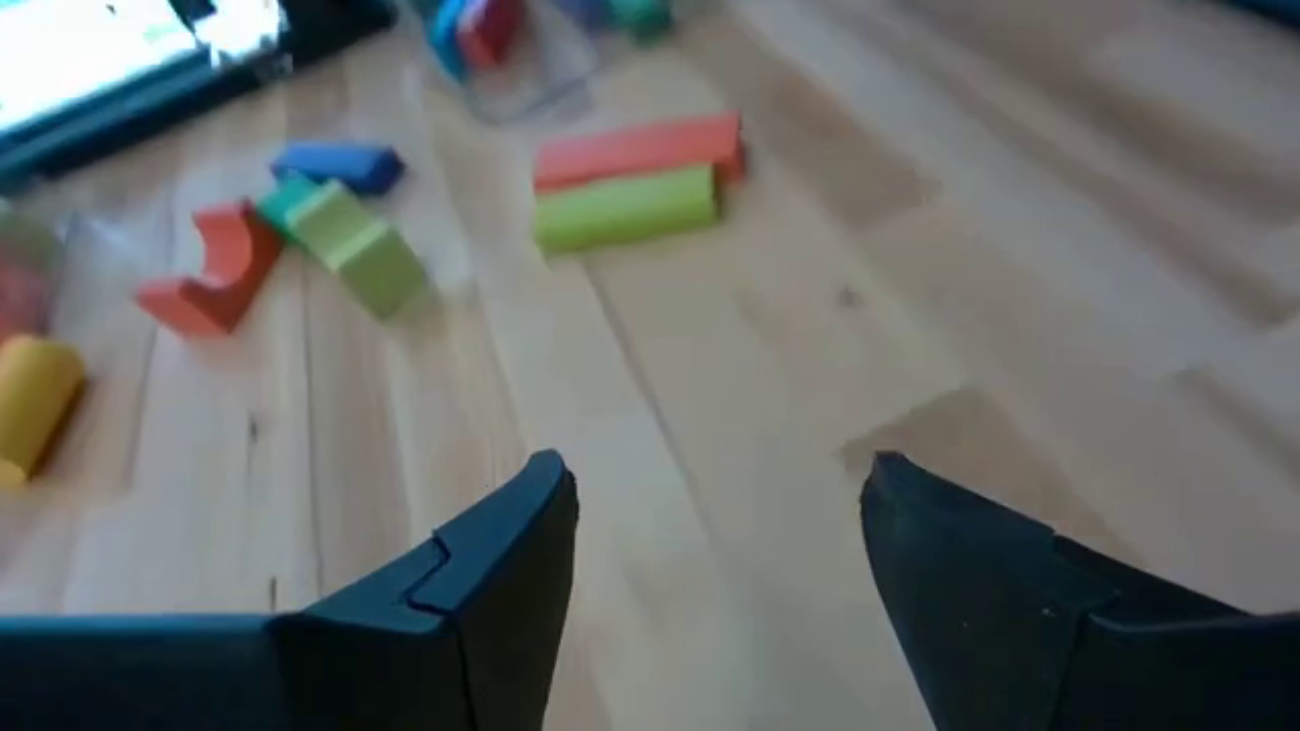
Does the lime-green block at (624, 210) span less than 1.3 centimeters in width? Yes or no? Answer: No.
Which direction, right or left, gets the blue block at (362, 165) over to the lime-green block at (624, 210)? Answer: Right.
